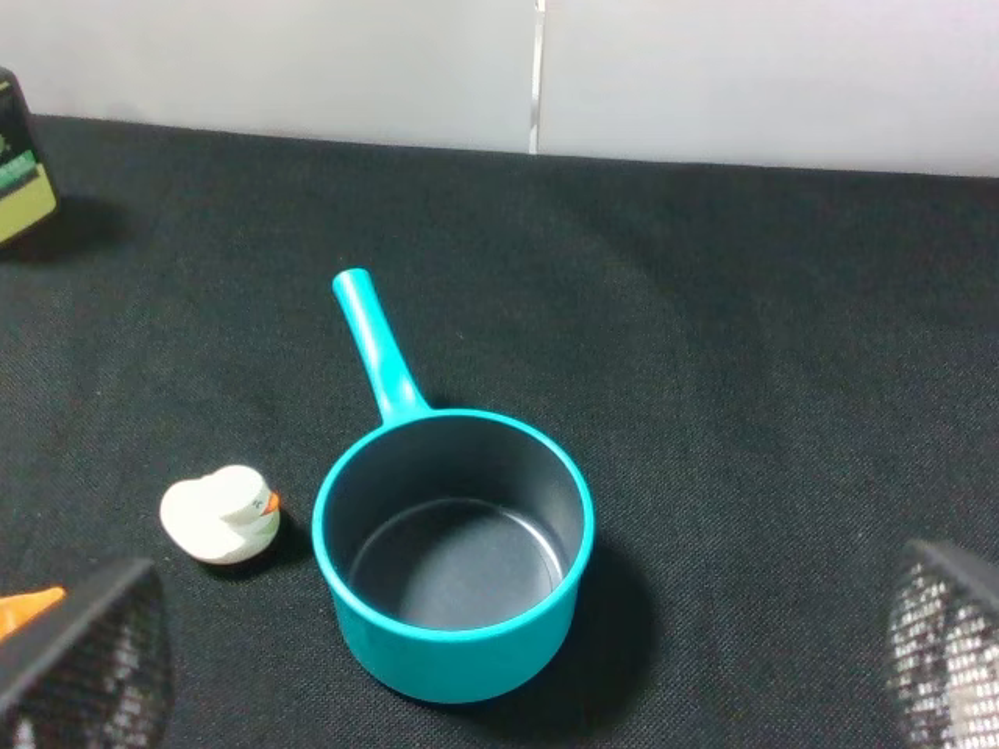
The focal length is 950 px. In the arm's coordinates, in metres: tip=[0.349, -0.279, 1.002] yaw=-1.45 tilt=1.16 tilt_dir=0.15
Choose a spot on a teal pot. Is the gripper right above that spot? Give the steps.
Teal pot: pixel (455, 646)
Where the gripper would land: below the image
Offset right in the image ≈ -0.023 m
Offset up in the image ≈ 0.104 m
Image right, in the arm's axes = (cos(yaw), sin(yaw)) = (cos(-1.45), sin(-1.45)) = (0.121, -0.993)
Image up, in the arm's axes = (-sin(yaw), cos(yaw)) = (0.993, 0.121)
Move = offset right · image right + offset up · image up = -0.023 · (0.121, -0.993) + 0.104 · (0.993, 0.121) = (0.100, 0.035) m
Target = tip + move = (0.349, -0.279) + (0.100, 0.035) = (0.449, -0.244) m
Length of the move = √(0.100² + 0.035²) = 0.106 m
Lined up (within 0.02 m)? 0.106 ≥ 0.02, so no
